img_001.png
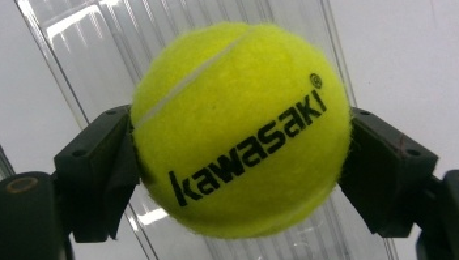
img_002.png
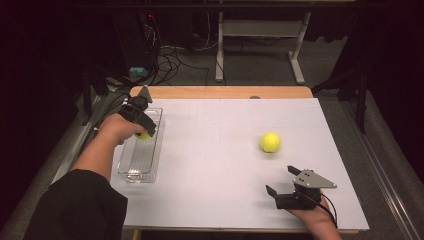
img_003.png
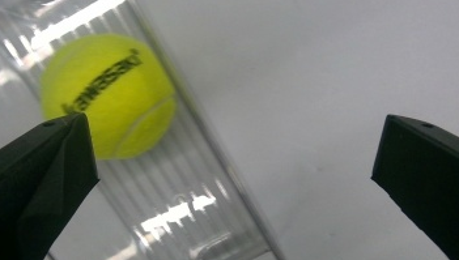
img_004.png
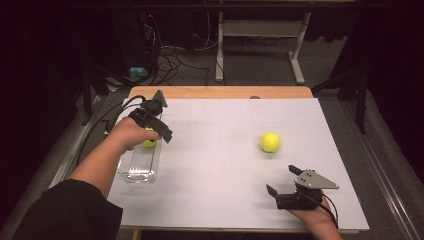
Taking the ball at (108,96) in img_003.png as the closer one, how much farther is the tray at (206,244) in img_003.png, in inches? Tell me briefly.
Close to 3.2 inches.
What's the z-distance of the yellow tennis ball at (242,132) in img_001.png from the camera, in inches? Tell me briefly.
Depth: 2.9 inches.
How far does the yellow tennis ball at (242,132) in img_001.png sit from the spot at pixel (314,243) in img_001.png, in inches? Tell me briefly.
roughly 6.3 inches
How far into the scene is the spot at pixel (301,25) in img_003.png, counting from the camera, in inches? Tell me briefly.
7.5 inches, roughly.
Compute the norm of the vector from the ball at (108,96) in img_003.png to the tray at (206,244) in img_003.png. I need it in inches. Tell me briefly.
It's about 5.5 inches.
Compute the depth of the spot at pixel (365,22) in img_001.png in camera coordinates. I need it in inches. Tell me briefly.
Around 6.7 inches.
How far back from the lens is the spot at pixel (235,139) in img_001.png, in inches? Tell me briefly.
It's roughly 2.9 inches from the lens.
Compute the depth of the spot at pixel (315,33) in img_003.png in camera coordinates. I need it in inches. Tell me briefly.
Maybe 7.6 inches.
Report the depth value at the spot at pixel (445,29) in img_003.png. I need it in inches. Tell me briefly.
I'd say 7.8 inches.
